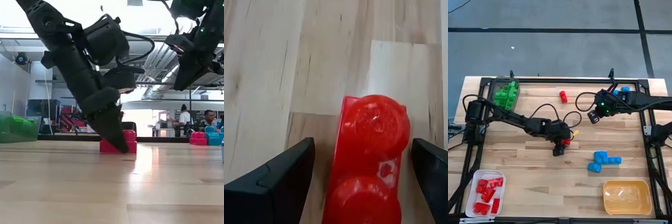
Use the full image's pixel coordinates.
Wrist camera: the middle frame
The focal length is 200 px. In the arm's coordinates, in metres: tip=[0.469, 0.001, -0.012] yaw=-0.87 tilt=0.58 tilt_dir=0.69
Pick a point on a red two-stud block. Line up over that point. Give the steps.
Red two-stud block: pixel (371, 155)
Going straight down, the gripper lands at: (365, 148)
Error right in the picture ~ 0.000 m
Error up in the picture ~ -0.004 m
Picture right, in the arm's axes = (cos(yaw), sin(yaw)) = (cos(-0.87), sin(-0.87)) = (0.645, -0.764)
Picture up, in the arm's axes = (-sin(yaw), cos(yaw)) = (0.764, 0.645)
Move = error right * picture right + error up * picture up = 0.000 * (0.645, -0.764) + (-0.004) * (0.764, 0.645) = (-0.003, -0.003) m
Target = tip + move = (0.469, 0.001) + (-0.003, -0.003) = (0.466, -0.002) m
Length of the move = sqrt((-0.003)**2 + (-0.003)**2) = 0.004 m
Lined up already (within 0.02 m)? 0.004 < 0.02, so yes
